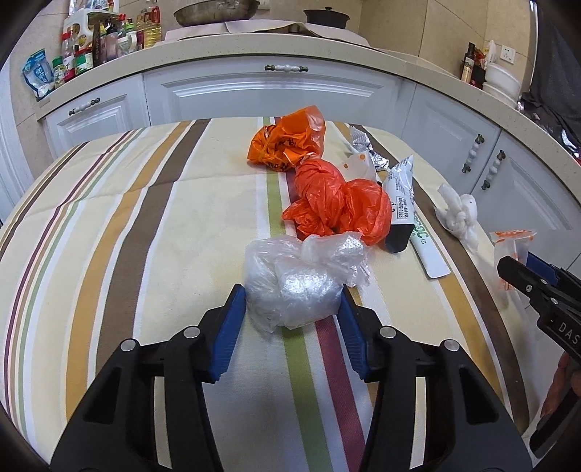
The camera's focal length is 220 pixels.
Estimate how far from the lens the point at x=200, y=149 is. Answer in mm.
266 millimetres
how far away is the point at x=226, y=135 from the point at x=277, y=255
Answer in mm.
252 millimetres
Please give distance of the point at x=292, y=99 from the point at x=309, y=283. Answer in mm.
615 millimetres
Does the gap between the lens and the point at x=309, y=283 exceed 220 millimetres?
no
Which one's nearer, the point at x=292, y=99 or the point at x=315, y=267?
the point at x=315, y=267
